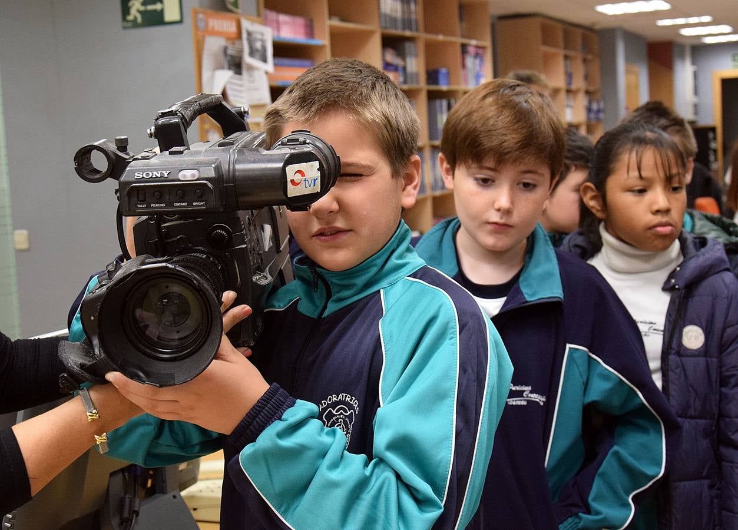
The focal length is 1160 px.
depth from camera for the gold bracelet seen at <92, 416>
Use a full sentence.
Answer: The gold bracelet seen at <92, 416> has a depth from the camera of 1.43 m.
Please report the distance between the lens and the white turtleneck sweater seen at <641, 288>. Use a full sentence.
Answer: The z-distance from the camera to the white turtleneck sweater seen at <641, 288> is 2.18 m.
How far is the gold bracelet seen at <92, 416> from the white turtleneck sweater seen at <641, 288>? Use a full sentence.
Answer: Measured in 3D, the distance from the gold bracelet seen at <92, 416> to the white turtleneck sweater seen at <641, 288> is 1.14 m.
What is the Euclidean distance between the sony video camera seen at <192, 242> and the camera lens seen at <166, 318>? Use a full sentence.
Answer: The distance of the sony video camera seen at <192, 242> from the camera lens seen at <166, 318> is about 0.11 m.
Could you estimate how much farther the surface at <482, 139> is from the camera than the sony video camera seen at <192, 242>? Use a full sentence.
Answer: The surface at <482, 139> sits deeper in the scene than the sony video camera seen at <192, 242>, by 0.52 m.
